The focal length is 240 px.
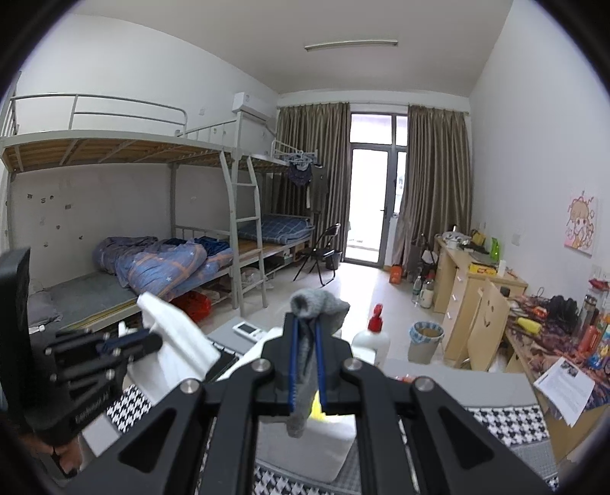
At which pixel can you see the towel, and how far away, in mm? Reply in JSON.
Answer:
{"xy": [183, 343], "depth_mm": 162}

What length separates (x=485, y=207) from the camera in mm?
2233

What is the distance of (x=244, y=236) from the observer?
10.341ft

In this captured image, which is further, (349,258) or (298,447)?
(349,258)

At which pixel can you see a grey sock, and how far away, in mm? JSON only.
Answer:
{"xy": [318, 305], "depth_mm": 114}

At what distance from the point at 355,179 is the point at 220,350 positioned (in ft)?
12.10

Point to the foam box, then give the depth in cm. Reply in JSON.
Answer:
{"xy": [305, 446], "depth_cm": 20.8}

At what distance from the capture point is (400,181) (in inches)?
133.82

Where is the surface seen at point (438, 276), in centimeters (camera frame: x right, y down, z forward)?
(154.1, 19.5, 240.6)

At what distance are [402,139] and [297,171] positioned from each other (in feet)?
6.30

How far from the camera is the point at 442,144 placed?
9.222 feet

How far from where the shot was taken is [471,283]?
1.33 m

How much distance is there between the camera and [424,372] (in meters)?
0.48

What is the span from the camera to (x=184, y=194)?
2520 millimetres

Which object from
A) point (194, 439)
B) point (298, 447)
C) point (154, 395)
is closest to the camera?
point (194, 439)

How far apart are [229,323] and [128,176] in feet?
7.11

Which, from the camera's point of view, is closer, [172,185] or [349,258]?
[172,185]

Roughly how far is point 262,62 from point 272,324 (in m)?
3.55

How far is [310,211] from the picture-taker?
3641mm

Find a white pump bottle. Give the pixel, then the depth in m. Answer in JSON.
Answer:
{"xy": [372, 339], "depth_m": 0.415}

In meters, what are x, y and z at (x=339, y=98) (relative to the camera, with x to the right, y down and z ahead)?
(0.575, -2.767, 3.303)
